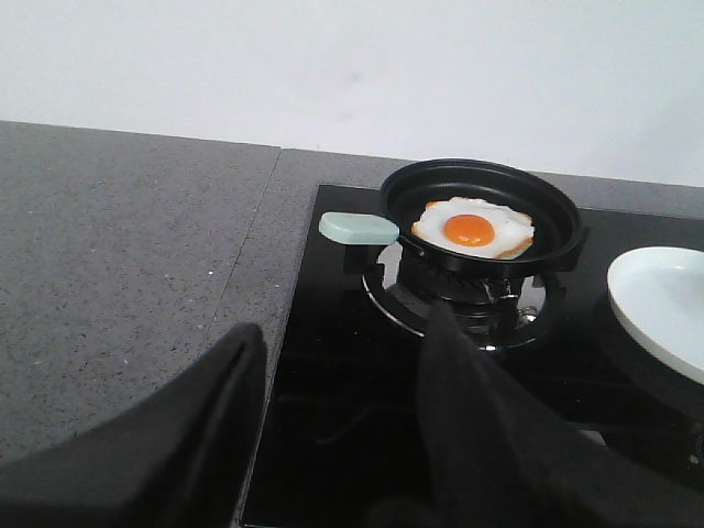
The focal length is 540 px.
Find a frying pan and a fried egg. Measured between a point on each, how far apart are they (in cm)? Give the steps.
Frying pan: pixel (421, 182), depth ≈ 50.1 cm
Fried egg: pixel (468, 226), depth ≈ 44.1 cm
Gap across the image ≈ 5.2 cm
Depth gap = 50.1 - 44.1 = 6.0 cm
Straight-line distance = √(gap across the image² + depth gap²) = √(5.2² + 6.0²) = 7.9 cm
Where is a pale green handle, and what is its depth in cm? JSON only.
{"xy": [345, 228], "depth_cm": 34.7}
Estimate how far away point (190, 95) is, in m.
0.683
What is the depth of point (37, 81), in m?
0.684
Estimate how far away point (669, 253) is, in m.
0.523
